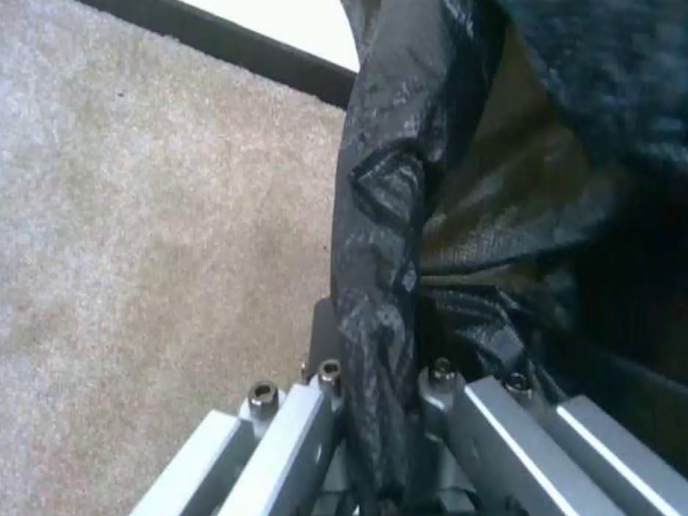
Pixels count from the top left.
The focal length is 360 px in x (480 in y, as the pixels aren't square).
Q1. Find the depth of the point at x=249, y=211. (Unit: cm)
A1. 48.7 centimeters

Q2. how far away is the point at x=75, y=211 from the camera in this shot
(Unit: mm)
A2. 435 millimeters

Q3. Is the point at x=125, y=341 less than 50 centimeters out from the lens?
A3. yep

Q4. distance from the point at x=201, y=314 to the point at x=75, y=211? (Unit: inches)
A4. 7.4 inches

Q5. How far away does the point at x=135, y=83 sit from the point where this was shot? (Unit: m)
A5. 0.516 meters

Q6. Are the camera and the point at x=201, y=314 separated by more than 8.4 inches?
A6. yep

